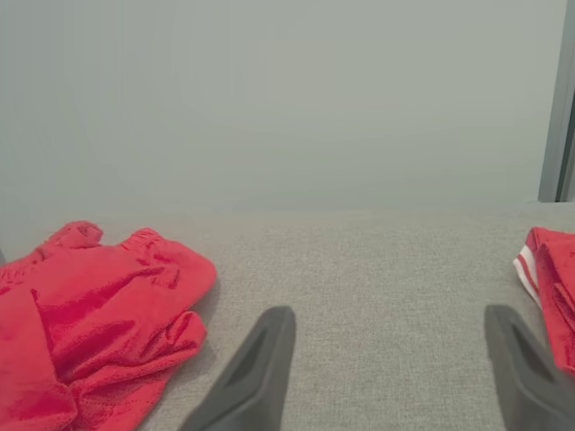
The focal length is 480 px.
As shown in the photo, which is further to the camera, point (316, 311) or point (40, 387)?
point (316, 311)

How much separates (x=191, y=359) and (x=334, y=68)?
0.536 metres

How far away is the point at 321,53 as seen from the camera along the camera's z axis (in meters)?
0.709

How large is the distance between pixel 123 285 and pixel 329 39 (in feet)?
1.707

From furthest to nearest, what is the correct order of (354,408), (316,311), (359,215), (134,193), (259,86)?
(134,193)
(259,86)
(359,215)
(316,311)
(354,408)

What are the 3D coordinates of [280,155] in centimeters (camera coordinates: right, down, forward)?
(-0.8, -9.1, 78.5)

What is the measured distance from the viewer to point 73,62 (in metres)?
0.790

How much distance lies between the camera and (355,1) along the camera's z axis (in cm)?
67.1

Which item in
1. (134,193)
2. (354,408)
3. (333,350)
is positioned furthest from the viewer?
(134,193)

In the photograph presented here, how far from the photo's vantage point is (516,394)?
0.071 metres

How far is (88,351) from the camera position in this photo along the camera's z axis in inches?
9.97

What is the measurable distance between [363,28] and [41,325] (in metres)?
0.572

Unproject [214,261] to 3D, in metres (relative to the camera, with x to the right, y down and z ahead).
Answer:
(-0.055, 0.037, 0.388)

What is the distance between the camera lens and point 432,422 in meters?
0.202

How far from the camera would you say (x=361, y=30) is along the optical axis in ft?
2.244

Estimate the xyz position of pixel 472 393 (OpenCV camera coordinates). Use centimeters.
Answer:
(8.8, 8.6, 21.2)

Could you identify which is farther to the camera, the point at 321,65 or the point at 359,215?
the point at 321,65

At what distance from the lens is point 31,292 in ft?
0.924

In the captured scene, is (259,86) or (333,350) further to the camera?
(259,86)

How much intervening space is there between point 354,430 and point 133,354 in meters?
0.114

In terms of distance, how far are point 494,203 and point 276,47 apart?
40.1 cm

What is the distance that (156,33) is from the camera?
0.747 m

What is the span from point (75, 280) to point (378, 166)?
1.791 ft
